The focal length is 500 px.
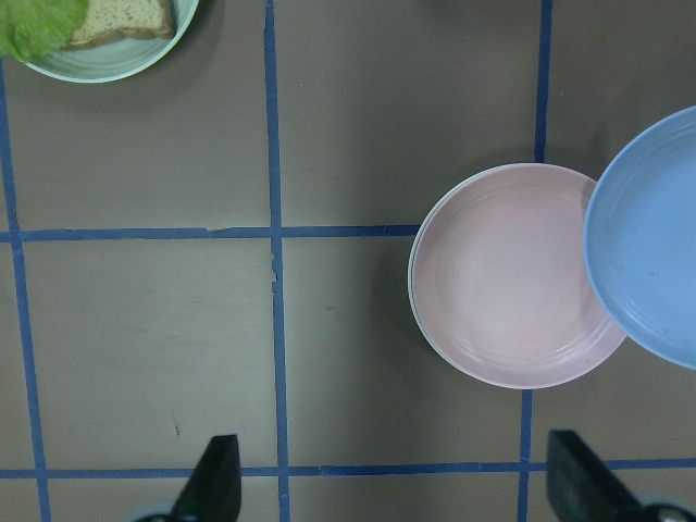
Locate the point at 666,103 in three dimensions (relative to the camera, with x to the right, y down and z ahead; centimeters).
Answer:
(28.5, -14.4, 45.5)

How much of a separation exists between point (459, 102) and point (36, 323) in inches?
17.55

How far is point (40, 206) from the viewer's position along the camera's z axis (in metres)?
0.462

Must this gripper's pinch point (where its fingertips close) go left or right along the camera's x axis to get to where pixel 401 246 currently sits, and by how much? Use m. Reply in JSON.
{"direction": "right", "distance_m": 0.035}

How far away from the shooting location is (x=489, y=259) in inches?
18.41

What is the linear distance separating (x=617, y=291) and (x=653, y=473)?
8.49 inches

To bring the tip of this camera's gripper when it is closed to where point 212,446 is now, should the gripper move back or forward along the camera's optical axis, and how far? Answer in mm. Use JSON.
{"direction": "back", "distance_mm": 20}

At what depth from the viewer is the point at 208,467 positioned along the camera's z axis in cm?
12.7

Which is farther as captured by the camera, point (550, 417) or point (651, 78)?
point (550, 417)

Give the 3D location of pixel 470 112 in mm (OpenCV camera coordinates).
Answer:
(108, -136, 455)

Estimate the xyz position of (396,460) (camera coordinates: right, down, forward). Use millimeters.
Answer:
(46, 198, 504)

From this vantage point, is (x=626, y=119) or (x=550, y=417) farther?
(x=550, y=417)

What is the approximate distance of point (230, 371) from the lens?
1.604 ft

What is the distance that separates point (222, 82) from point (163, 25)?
63 mm

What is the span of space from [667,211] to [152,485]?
545 millimetres

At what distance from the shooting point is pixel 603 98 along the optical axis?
17.86 inches

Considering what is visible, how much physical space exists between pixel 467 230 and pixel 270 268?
0.185 meters

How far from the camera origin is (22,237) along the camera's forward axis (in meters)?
0.466

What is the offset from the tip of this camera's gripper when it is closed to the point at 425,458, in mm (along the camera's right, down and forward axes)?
(62, 138, 344)

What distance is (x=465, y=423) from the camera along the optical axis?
0.500 m

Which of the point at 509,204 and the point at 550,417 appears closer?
the point at 509,204

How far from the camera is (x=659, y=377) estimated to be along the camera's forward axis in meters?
0.494

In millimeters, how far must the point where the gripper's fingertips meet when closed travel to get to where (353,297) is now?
321

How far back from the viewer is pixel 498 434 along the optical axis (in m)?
0.502

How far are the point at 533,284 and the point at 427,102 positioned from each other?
0.636ft
